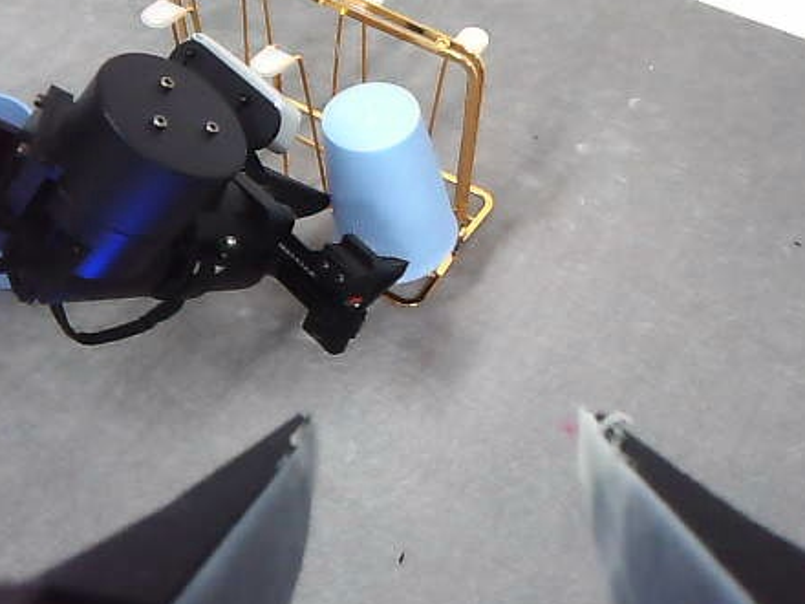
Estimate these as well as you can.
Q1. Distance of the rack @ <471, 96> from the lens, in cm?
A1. 48.7 centimeters

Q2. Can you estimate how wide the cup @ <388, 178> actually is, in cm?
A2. 6.8 centimeters

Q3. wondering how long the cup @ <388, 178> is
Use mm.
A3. 128 millimeters

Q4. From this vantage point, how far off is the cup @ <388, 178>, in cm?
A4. 46.1 centimeters

